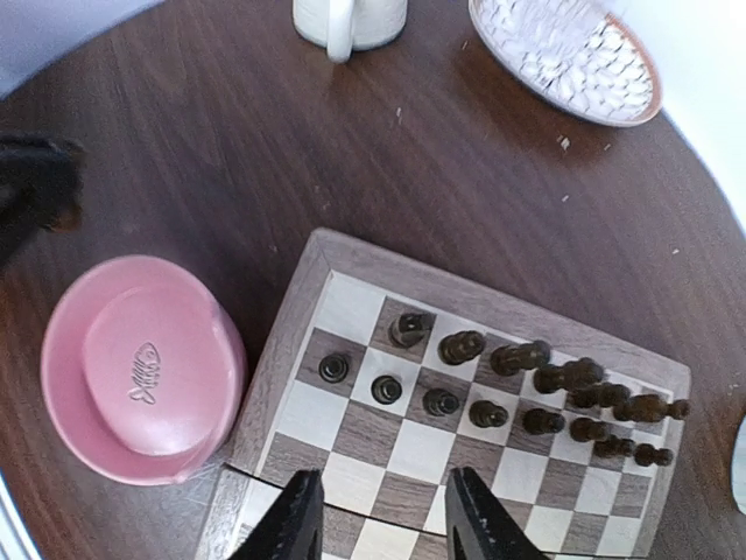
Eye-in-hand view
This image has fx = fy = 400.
What planar move lines the claw up with the cream mug, no forward motion (centimeters)?
left 2.7cm, up 15.1cm
Which direction and how far sideways to align the fingertips with the pink bowl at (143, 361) (centimeters)?
left 14.4cm
Report fingertip-to-board at (385, 457) range. (Unit: centimeters)
11.0cm
If I wanted my jaws lined up with the patterned plate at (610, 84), how far would I slide sideways (centimeters)?
right 22.6cm
How far should the end effector advance along its axis to be level with the cream mug (centimeters)?
22.2cm
Looking down the gripper's axis, how far ahead of the tips is the pink bowl (centimeters)?
10.6cm
